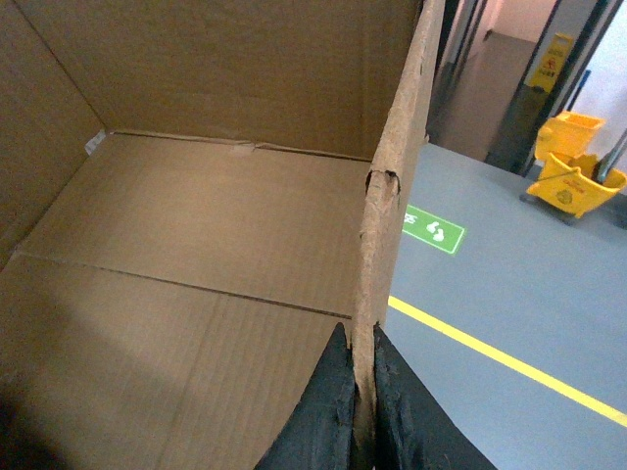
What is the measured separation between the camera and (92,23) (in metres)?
0.282

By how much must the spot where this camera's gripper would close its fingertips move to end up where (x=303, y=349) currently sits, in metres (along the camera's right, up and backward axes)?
(-0.019, -0.047, -0.158)

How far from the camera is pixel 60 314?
0.286 metres

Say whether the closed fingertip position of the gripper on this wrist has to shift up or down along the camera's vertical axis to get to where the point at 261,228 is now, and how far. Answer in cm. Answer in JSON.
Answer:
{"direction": "up", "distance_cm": 3.4}

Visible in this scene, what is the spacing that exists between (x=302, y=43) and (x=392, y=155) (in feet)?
0.654

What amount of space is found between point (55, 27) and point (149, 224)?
0.159m

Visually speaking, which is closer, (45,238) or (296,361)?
(296,361)

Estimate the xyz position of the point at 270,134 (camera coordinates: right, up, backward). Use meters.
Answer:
(-0.042, 0.095, -0.345)

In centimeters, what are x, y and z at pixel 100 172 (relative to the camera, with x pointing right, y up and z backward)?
(-19.9, 6.4, -35.7)

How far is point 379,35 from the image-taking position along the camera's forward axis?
0.801ft

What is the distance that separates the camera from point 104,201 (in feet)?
1.116

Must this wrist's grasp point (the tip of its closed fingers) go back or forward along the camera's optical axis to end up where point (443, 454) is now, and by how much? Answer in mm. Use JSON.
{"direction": "back", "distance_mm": 40}

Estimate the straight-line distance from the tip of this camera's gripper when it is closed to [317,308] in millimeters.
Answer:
174

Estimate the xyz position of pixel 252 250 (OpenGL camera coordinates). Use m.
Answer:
(-0.051, -0.006, -0.303)

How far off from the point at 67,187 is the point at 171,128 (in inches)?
4.18

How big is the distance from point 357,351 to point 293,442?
2.5 cm

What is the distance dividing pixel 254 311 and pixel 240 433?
0.078m

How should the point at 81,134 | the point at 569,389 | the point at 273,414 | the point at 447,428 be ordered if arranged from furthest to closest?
1. the point at 569,389
2. the point at 81,134
3. the point at 273,414
4. the point at 447,428

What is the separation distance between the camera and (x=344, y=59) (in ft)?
0.864

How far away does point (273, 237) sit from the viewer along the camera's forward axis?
1.010 ft

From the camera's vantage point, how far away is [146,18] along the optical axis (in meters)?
0.268

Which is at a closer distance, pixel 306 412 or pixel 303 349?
pixel 306 412

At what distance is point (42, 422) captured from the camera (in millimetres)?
249

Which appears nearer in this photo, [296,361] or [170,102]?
[296,361]

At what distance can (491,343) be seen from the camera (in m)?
1.516

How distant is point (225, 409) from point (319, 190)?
180 mm

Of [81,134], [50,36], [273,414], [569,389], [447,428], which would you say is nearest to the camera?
[447,428]
